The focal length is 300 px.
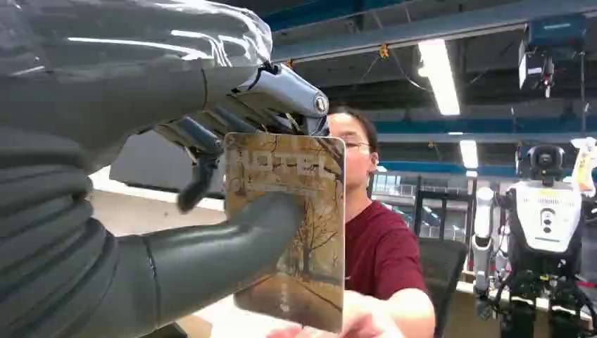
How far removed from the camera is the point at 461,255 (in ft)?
2.491

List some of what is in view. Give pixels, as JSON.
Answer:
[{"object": "card", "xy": [320, 238]}]
